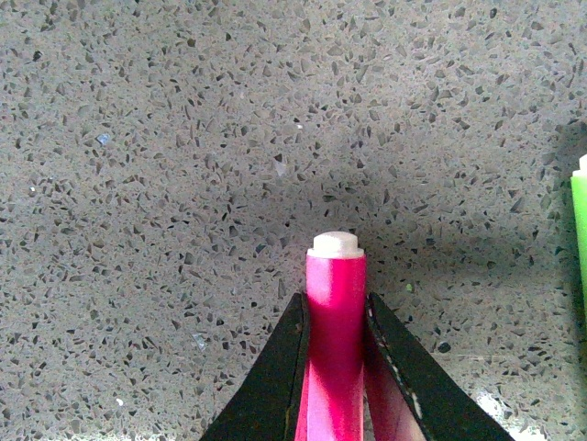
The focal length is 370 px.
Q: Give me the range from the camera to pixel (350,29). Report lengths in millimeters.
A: 100 mm
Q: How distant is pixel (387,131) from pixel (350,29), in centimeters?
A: 3.0 cm
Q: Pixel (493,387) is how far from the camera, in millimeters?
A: 101 mm
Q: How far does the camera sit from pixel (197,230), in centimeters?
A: 10.6 cm
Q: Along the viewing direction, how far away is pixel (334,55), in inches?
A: 4.0 in
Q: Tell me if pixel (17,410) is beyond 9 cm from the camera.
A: yep
